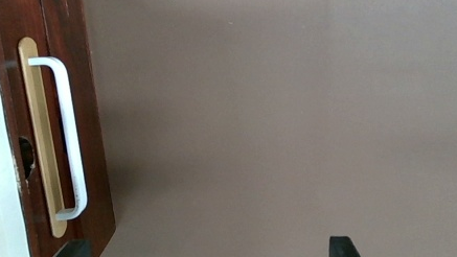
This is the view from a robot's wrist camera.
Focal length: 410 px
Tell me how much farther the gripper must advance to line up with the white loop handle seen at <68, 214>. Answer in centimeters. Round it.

24

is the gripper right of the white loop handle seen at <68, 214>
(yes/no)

Yes.

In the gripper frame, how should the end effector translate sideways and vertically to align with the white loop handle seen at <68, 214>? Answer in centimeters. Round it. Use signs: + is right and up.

[-16, -11]

